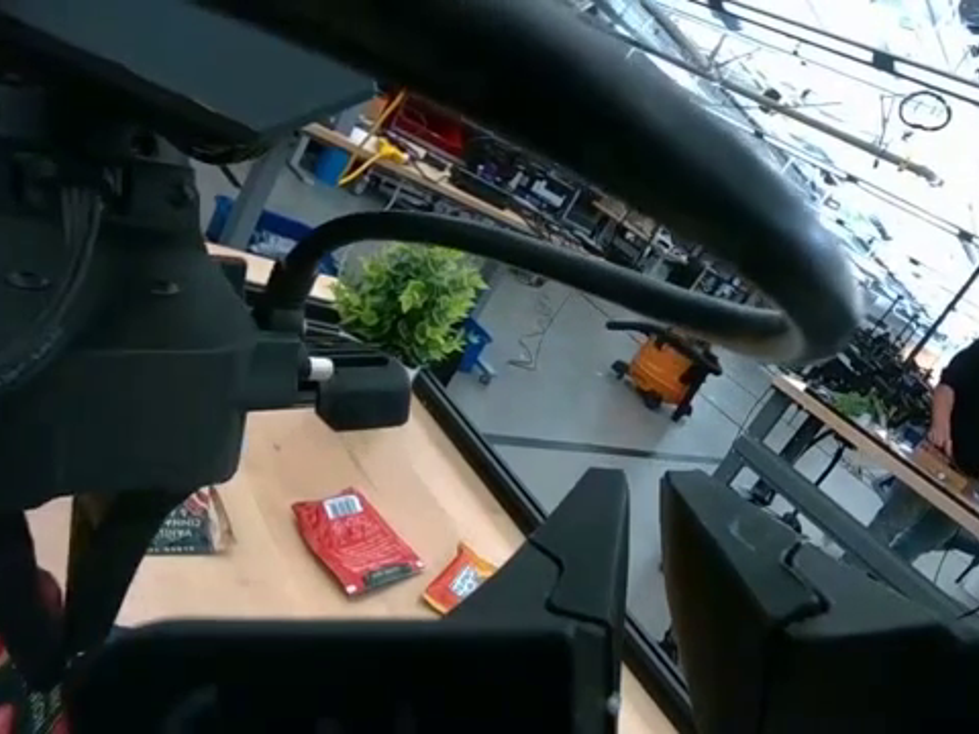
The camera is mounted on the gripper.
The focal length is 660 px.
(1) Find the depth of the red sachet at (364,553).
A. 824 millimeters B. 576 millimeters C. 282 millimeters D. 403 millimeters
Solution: D
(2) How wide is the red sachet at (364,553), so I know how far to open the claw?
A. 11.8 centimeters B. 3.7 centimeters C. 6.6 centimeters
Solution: C
